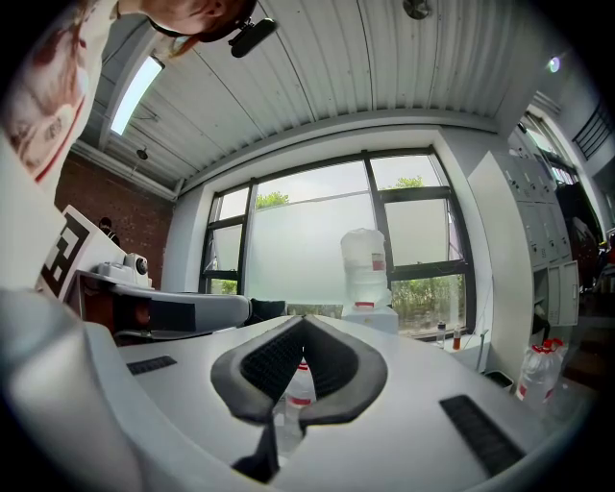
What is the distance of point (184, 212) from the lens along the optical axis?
2174mm

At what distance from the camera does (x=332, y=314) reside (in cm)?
142.9

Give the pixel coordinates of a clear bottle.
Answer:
(365,258)

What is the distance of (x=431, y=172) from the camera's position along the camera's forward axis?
1.402m

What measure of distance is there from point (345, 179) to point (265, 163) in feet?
3.695

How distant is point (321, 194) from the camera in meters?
1.773

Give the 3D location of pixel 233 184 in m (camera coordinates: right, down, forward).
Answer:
(-1.291, -1.028, 2.229)

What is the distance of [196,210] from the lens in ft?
6.664

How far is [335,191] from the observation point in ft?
5.642

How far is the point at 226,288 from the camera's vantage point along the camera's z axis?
6.391ft

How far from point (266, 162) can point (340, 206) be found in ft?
3.942

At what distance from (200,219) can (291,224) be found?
162.9cm

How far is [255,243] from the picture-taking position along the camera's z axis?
193.3 cm

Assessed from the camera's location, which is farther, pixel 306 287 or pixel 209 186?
pixel 209 186

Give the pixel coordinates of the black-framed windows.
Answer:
(317,231)

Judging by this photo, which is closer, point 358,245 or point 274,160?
point 358,245

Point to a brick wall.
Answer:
(95, 203)

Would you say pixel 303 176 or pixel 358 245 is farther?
pixel 303 176

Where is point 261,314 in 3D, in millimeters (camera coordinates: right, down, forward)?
(-374, 571, 1073)

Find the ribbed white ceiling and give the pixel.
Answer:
[383, 67]

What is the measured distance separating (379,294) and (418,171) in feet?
5.620
